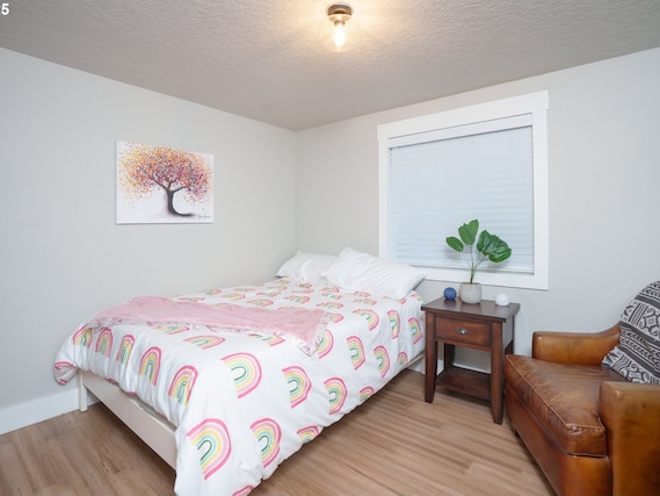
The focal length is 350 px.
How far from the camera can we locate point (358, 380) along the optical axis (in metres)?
2.13

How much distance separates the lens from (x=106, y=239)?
257 centimetres

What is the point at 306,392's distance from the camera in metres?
1.77

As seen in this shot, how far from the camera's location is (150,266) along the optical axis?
282cm

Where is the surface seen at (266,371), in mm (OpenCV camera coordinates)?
(-290, 558, 1589)

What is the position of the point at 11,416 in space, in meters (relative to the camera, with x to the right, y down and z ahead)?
(-2.02, 1.06, 2.20)

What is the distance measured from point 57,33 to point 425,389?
10.6ft

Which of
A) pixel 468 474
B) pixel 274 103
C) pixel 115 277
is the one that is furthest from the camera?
pixel 274 103

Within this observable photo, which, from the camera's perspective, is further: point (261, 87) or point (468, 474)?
point (261, 87)

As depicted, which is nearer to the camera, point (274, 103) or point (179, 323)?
point (179, 323)

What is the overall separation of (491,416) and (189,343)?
201cm

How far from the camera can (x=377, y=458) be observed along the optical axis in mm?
1944

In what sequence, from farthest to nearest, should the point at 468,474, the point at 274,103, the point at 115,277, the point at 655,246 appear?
the point at 274,103
the point at 115,277
the point at 655,246
the point at 468,474

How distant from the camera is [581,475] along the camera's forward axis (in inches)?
57.3

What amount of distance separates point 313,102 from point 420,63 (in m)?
1.04

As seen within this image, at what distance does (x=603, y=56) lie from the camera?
7.39ft

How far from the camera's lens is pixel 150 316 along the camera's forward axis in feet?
6.81

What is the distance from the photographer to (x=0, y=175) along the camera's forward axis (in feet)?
7.01

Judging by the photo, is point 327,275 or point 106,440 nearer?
point 106,440

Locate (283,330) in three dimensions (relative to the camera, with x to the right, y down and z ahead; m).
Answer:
(-0.25, 0.43, 1.85)

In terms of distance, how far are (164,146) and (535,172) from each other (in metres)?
2.88

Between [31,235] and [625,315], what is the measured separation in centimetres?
368

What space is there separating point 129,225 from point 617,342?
336 centimetres
